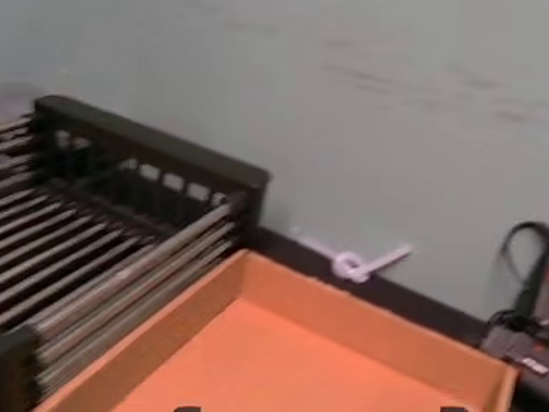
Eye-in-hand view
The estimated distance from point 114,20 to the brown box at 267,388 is 380 mm.
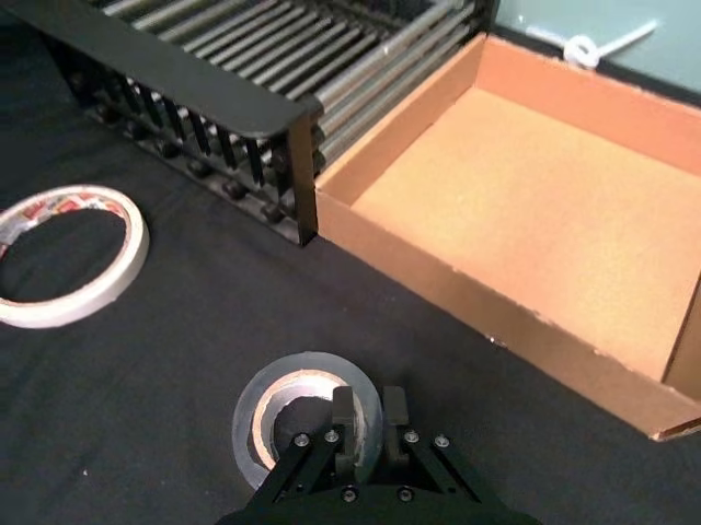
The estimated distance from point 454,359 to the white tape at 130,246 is 182 mm.
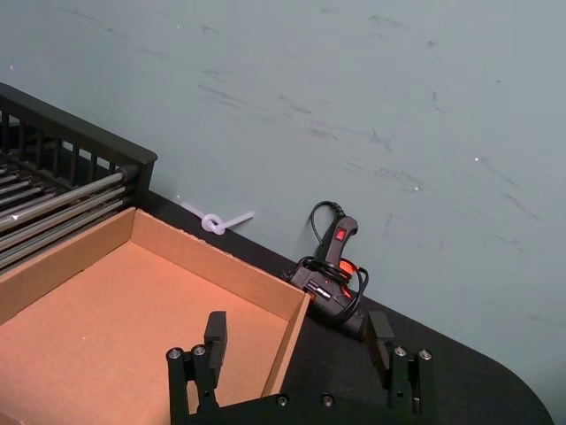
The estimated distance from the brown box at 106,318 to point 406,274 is 308 mm.
